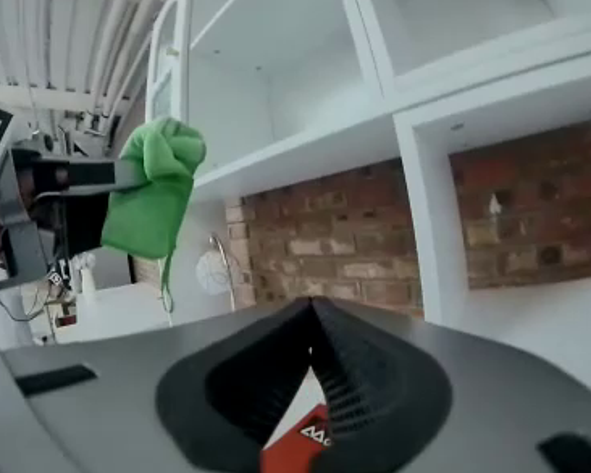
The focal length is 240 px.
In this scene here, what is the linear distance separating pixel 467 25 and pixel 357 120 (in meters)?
0.345

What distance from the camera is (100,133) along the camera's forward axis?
272.0cm

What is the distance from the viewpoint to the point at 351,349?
0.280 ft

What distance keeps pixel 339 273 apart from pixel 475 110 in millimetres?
531

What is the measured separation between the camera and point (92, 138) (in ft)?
9.498

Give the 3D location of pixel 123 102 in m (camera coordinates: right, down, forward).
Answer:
(-2.073, -1.454, 2.264)

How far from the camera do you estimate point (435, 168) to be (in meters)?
0.230

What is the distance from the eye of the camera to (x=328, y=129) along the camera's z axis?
23.1 centimetres

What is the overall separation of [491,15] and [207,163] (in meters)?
0.620

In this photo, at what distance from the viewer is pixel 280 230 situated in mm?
767

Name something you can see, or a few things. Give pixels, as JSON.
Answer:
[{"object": "red book", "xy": [286, 470]}]

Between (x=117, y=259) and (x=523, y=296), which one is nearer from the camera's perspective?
(x=523, y=296)

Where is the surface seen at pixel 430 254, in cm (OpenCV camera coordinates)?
(11.1, 1.8, 18.9)

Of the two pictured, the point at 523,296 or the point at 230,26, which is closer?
the point at 523,296

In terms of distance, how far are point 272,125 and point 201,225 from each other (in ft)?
1.285

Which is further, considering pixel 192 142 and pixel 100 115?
pixel 100 115

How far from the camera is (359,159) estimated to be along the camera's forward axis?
386 millimetres

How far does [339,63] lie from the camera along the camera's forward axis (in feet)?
1.452
